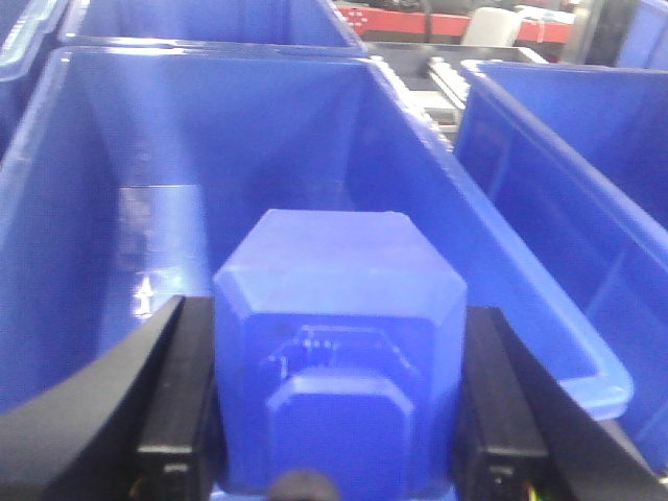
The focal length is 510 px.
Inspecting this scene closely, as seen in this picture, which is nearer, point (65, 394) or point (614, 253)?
point (65, 394)

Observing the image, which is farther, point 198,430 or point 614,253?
point 614,253

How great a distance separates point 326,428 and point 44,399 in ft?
0.137

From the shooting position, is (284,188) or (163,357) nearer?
(163,357)

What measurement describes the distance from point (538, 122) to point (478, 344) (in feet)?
1.611

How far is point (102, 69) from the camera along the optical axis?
534 millimetres

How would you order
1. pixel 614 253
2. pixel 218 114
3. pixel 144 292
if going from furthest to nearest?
pixel 218 114
pixel 144 292
pixel 614 253

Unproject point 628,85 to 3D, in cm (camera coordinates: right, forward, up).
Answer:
(41.4, 70.3, 19.3)

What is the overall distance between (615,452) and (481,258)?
31.8 cm

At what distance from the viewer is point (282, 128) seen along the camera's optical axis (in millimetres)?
623

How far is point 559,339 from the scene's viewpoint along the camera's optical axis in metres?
0.300

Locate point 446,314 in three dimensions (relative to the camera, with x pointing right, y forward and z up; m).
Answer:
(0.019, 0.080, -0.013)

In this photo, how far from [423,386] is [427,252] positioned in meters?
0.025

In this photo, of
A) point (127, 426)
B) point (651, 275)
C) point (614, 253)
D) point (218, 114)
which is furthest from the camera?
point (218, 114)

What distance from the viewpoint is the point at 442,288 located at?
0.270ft

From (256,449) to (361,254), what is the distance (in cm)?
3.7

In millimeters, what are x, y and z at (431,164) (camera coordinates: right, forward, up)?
(95, 448, 55)

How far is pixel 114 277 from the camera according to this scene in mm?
506

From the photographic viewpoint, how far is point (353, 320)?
3.09 inches

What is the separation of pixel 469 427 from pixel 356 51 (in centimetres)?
59.5

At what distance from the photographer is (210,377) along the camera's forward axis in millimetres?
89

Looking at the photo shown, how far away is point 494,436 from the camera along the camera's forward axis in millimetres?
76

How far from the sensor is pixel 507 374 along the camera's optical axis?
3.49 inches
